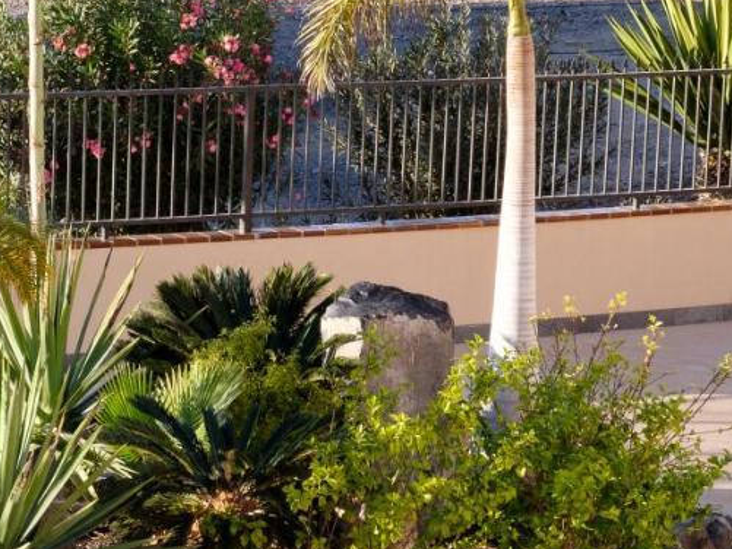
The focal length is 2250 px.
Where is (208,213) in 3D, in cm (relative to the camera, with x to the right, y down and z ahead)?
(-100, -39, 1430)

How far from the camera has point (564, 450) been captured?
29.9 ft

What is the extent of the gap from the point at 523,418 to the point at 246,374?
1161 mm

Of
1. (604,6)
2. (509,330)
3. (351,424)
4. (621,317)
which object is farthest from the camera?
(604,6)

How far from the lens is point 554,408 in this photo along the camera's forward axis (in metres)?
9.17

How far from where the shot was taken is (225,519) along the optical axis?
28.8ft

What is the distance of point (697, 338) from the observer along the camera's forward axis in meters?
15.1

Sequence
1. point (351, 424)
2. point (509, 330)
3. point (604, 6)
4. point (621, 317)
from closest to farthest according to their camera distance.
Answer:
point (351, 424) → point (509, 330) → point (621, 317) → point (604, 6)

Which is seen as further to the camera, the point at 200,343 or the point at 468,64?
the point at 468,64

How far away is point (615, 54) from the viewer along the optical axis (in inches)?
1038

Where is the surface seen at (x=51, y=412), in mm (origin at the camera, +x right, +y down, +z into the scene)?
(-1253, 552, 8934)

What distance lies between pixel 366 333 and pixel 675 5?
28.1 ft

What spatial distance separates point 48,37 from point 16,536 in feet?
25.9

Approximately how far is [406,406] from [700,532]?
141cm

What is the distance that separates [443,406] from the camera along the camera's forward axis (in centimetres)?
869

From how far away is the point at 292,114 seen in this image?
14.2 m

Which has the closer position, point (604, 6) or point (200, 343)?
point (200, 343)

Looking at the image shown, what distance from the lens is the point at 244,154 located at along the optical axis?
14.1m

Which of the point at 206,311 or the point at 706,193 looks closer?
the point at 206,311

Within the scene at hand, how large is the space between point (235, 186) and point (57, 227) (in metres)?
3.28

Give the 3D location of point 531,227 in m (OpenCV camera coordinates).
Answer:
(0.88, -0.25, 12.09)

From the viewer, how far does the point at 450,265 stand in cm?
1478

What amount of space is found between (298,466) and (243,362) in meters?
0.61
